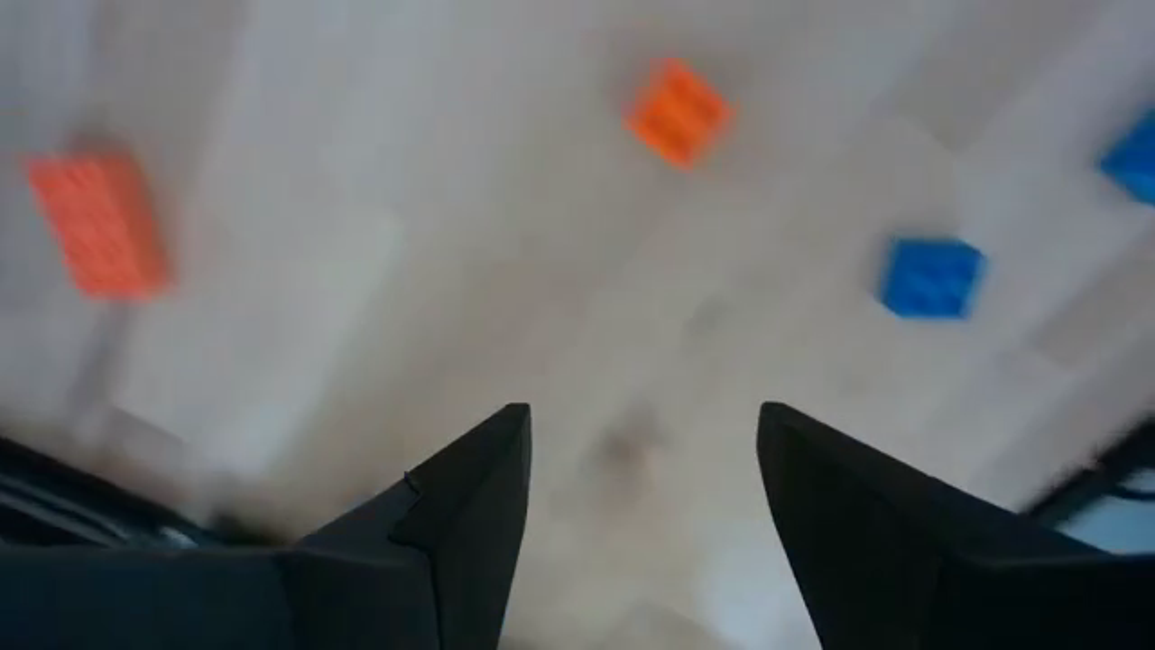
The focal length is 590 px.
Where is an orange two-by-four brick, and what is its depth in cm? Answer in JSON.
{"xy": [91, 190], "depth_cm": 25.0}
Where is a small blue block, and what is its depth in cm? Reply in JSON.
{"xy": [932, 277], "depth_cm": 25.7}
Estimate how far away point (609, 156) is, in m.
0.25
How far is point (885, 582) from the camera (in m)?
0.06
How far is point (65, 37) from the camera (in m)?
0.24
